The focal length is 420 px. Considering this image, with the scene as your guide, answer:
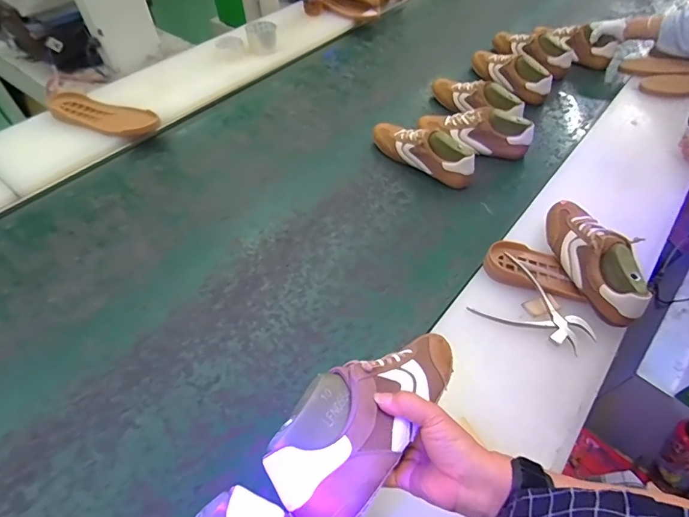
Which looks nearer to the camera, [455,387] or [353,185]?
[455,387]

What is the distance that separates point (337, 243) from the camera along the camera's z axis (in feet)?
2.810

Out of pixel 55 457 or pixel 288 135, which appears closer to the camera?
pixel 55 457

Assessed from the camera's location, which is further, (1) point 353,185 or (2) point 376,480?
(1) point 353,185

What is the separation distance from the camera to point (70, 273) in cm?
81.8

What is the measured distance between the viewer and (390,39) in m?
1.454

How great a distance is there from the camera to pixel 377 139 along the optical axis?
1.046 metres

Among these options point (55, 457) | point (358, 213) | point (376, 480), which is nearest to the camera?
point (376, 480)

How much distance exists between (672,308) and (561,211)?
1.050 ft

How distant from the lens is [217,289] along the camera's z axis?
79.6 centimetres

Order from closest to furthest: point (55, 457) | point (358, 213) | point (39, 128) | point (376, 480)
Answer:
point (376, 480), point (55, 457), point (358, 213), point (39, 128)

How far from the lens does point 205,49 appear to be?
1283mm

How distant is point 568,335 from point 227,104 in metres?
1.046

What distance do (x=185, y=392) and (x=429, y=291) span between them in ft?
1.473

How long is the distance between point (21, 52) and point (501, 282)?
1.653 metres

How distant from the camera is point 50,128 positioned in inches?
40.35

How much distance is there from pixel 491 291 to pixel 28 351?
0.788 metres

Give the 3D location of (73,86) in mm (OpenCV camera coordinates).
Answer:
(-797, -506, 1268)

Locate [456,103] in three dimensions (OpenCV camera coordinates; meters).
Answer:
(0.317, -0.437, 1.160)

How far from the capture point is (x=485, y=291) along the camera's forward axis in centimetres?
71.1

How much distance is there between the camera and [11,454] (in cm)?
61.3

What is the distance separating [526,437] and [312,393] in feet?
1.182

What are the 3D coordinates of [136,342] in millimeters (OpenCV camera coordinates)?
(-351, 143, 724)
